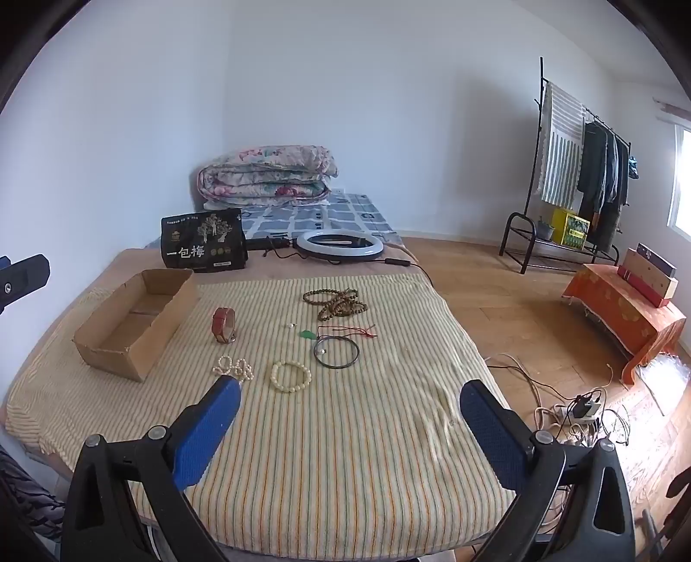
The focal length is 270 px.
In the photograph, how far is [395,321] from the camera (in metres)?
0.484

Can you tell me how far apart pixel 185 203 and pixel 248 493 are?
136.3cm

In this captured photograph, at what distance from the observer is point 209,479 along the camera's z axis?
0.695 ft

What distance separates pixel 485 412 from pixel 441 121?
2.029m

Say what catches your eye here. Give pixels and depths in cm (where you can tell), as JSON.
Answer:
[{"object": "red watch", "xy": [223, 325], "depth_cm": 38.7}, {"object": "cardboard box", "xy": [129, 319], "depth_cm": 41.2}, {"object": "white bead bracelet", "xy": [290, 377]}, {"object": "pearl strand", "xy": [232, 368]}, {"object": "striped bed cover", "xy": [346, 453], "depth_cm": 26.5}]

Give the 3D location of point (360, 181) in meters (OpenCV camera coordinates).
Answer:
(0.093, -0.827, 1.717)

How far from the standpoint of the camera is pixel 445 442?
0.277 meters

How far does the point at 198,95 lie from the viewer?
37.46 inches

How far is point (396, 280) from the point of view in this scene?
0.618 metres

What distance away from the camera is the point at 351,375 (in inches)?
14.52

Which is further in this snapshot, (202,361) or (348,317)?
(348,317)

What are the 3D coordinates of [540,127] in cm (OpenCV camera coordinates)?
(133.9, -120.0, 117.1)

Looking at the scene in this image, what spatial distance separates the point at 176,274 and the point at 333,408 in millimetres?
427

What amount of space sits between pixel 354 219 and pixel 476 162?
127.9 cm

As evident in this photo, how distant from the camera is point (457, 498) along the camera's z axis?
0.690 feet

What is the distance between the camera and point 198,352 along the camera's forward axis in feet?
1.230

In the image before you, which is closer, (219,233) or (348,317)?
(348,317)
